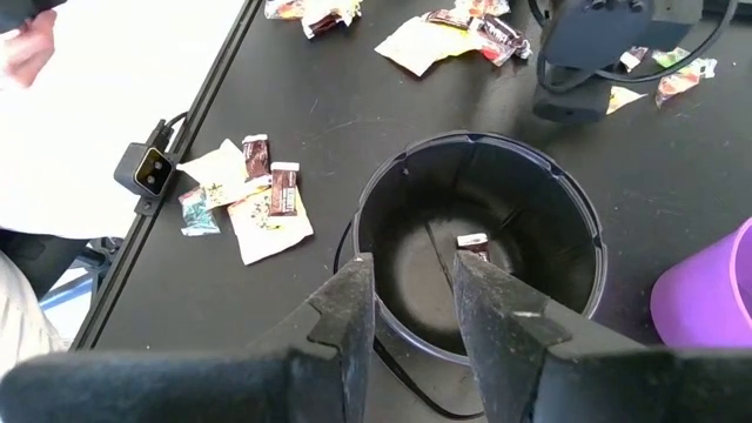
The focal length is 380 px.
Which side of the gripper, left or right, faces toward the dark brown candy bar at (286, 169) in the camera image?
left
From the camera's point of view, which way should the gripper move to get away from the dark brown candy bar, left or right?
right
